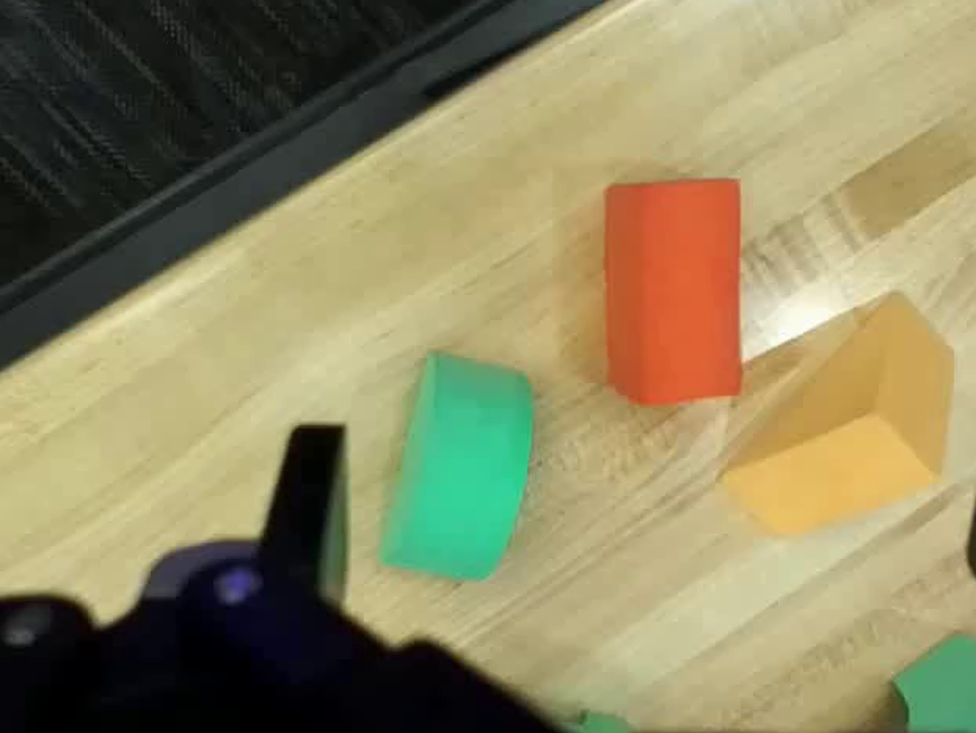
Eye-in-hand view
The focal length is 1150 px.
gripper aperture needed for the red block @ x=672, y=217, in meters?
My estimate is 0.046 meters.

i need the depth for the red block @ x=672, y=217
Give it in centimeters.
It's roughly 38.4 centimeters from the lens.

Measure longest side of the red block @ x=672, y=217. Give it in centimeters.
Probably 7.5 centimeters.

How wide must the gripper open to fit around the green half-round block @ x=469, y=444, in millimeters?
The green half-round block @ x=469, y=444: about 42 millimeters.

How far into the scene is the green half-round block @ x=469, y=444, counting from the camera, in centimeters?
Maybe 38.3 centimeters.

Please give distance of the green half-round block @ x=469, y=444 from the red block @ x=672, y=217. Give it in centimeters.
I get 10.2 centimeters.

